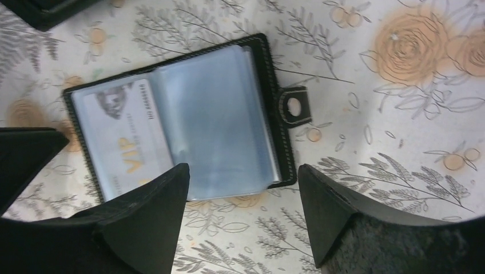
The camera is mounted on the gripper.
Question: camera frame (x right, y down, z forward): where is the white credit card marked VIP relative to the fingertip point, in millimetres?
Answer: (-85, -29, 28)

